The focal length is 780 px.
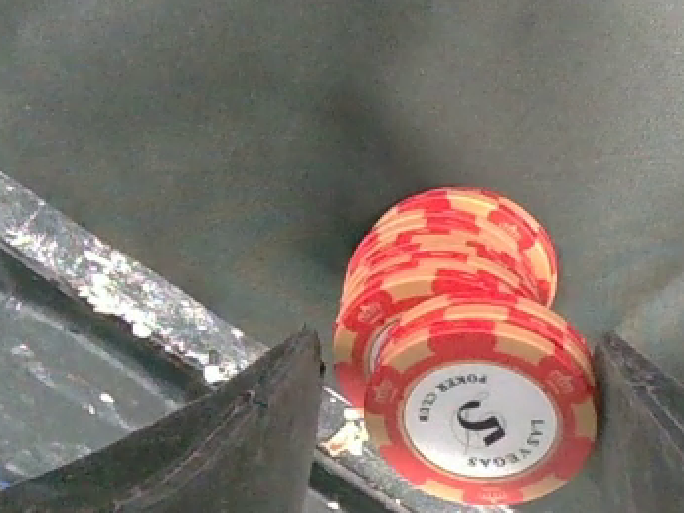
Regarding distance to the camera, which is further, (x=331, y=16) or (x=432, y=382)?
(x=331, y=16)

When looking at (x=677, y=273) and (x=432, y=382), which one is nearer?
(x=432, y=382)

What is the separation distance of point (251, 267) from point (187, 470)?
0.094 metres

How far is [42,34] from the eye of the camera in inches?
6.39

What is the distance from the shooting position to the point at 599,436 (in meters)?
0.133

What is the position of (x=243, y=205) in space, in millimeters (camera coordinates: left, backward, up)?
(20, -171, 11)

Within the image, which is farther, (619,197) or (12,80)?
(12,80)

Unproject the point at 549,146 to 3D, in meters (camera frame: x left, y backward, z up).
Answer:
(-0.040, -0.147, 0.021)

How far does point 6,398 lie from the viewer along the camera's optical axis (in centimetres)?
22.6

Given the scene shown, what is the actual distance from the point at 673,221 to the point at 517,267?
3.5cm

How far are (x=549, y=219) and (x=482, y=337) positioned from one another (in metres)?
0.046

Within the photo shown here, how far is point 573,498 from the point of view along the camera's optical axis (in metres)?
0.193

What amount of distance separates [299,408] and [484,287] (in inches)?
1.46

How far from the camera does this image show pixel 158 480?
0.274 ft

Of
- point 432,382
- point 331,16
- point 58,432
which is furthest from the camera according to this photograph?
point 58,432

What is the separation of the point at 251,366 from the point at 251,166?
53 millimetres

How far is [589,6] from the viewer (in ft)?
0.434

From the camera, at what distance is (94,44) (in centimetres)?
16.1

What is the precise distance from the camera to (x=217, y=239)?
0.582 feet

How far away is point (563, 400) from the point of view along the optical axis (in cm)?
12.2

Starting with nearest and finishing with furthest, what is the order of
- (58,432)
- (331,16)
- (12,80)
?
(331,16)
(12,80)
(58,432)

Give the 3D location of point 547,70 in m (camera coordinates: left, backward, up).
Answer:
(-0.038, -0.140, 0.034)

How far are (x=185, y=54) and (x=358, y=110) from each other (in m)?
0.035
